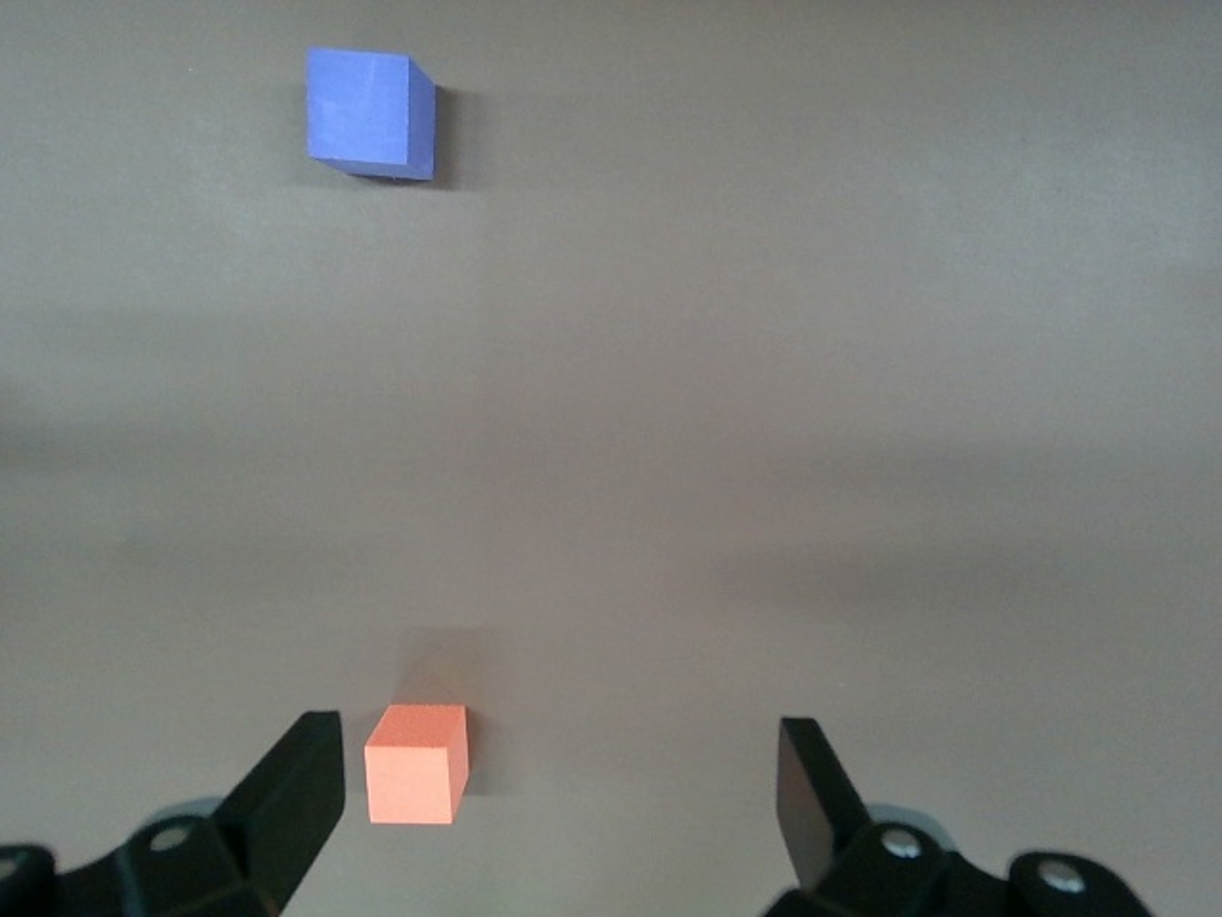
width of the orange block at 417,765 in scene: 7.7 centimeters
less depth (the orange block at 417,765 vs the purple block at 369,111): the purple block
